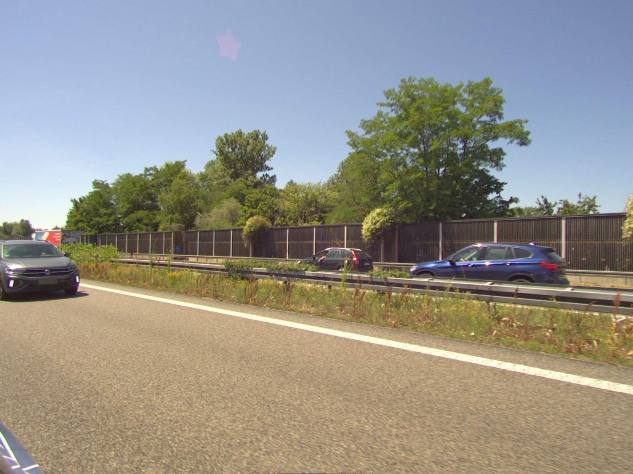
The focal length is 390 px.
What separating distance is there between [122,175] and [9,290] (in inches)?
2758

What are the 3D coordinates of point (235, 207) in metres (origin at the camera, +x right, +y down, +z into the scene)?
(-11.47, -4.06, 55.61)

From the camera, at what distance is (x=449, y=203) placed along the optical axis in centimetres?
3162

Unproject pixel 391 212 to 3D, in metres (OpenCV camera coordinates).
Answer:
(5.89, -1.87, 31.19)

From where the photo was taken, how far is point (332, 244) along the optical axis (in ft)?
116

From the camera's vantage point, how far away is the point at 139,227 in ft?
207

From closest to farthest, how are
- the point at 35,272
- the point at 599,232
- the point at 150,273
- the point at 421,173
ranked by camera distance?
the point at 35,272
the point at 150,273
the point at 599,232
the point at 421,173

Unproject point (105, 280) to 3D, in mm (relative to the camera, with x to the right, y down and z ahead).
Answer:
(-8100, 1628, 15025)

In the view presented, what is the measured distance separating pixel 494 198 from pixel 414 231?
748cm

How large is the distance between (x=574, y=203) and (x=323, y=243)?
2165cm

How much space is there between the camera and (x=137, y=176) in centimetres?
6655

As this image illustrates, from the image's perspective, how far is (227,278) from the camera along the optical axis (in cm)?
1258

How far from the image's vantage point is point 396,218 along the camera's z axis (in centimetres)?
3137

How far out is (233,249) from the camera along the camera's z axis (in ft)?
146

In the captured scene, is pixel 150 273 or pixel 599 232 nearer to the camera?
pixel 150 273

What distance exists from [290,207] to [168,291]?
117 feet

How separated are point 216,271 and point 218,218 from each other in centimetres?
4242

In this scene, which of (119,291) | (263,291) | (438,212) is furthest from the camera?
(438,212)

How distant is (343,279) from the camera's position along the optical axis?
9609 millimetres

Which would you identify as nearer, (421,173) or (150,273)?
(150,273)

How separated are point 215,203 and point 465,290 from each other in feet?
216

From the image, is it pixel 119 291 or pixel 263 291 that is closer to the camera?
pixel 263 291

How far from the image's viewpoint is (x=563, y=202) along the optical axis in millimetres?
33143
